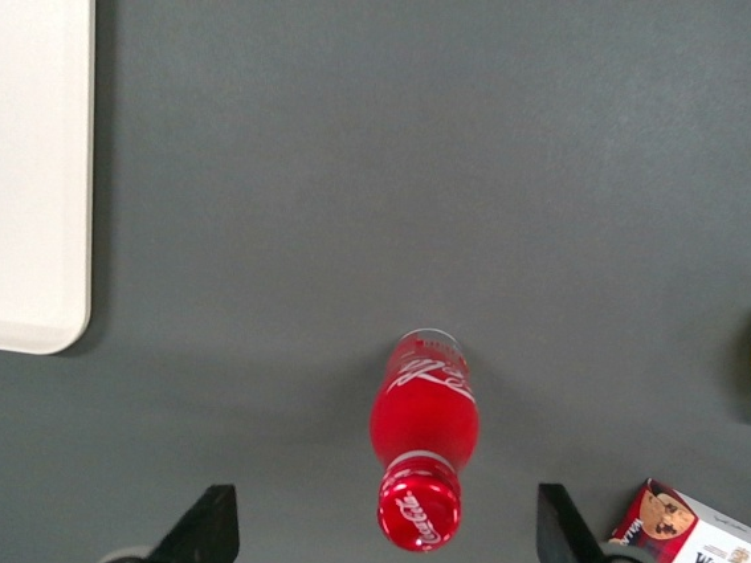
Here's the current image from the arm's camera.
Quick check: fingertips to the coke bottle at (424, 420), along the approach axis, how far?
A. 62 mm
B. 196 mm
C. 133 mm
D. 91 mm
A
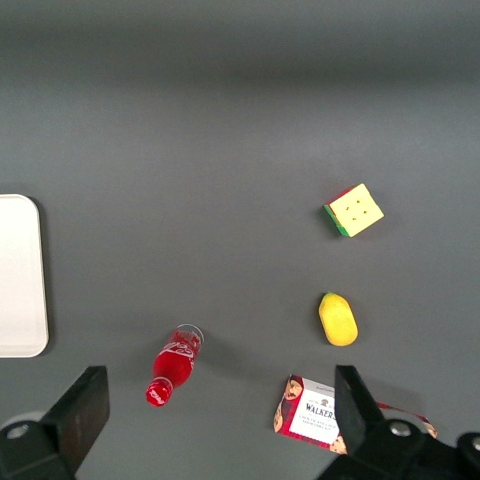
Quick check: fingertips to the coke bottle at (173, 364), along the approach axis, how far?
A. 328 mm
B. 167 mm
A
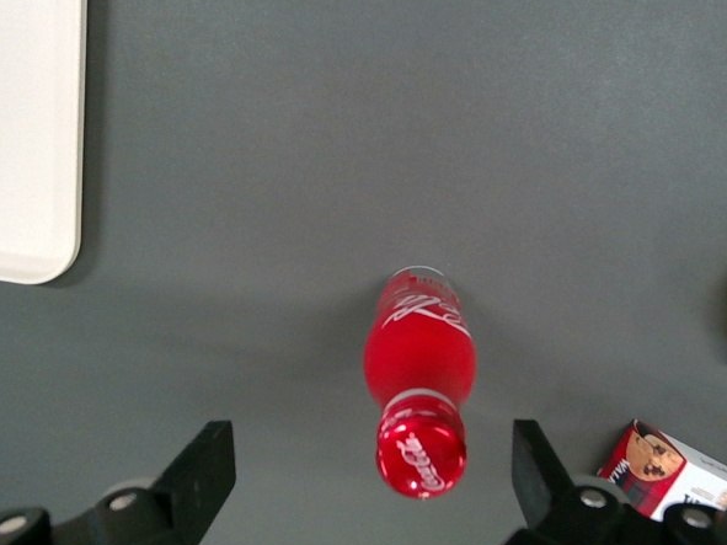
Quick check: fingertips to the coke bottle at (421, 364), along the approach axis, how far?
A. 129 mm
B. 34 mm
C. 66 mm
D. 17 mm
B
